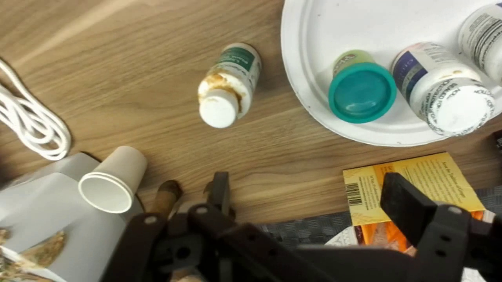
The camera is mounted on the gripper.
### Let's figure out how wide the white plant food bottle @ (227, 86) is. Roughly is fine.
My estimate is 4 cm.

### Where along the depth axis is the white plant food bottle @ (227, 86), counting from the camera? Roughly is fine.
21 cm.

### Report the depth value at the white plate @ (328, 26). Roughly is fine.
It's about 25 cm away.

